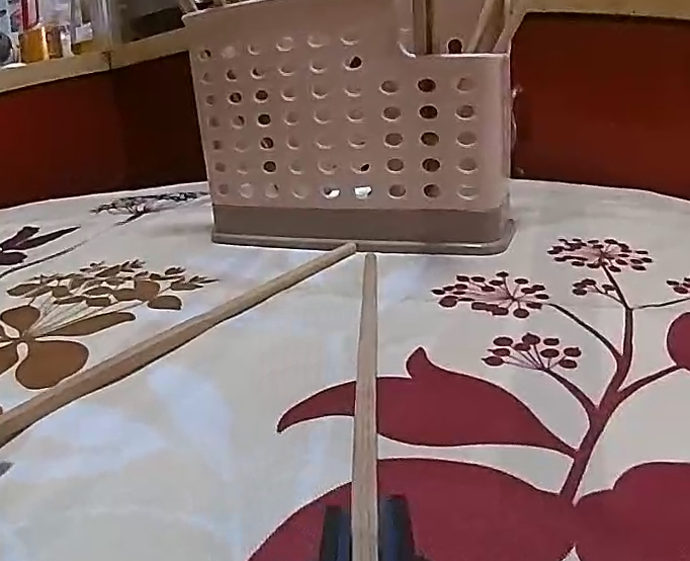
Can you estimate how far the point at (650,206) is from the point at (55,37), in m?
1.35 m.
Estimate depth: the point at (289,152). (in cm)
34 cm.
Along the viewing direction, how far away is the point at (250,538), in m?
0.14 m.
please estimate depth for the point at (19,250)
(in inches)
17 in.
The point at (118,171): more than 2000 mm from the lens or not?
No.
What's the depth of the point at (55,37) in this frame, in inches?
50 in.
